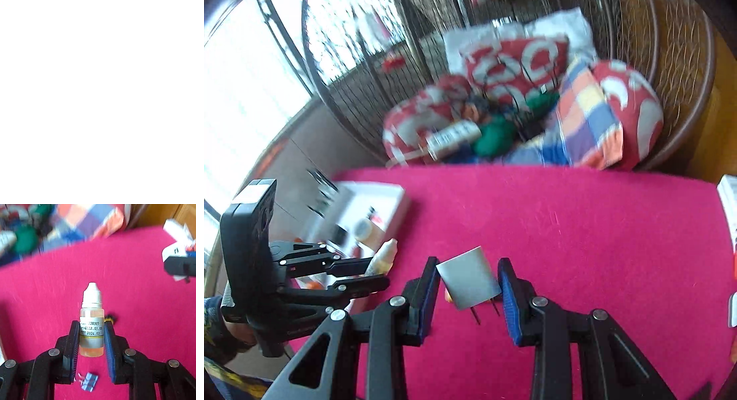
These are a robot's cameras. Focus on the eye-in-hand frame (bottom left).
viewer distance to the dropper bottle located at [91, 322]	4 inches.
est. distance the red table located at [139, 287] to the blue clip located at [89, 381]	9 inches.
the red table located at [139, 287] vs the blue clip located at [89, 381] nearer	The blue clip.
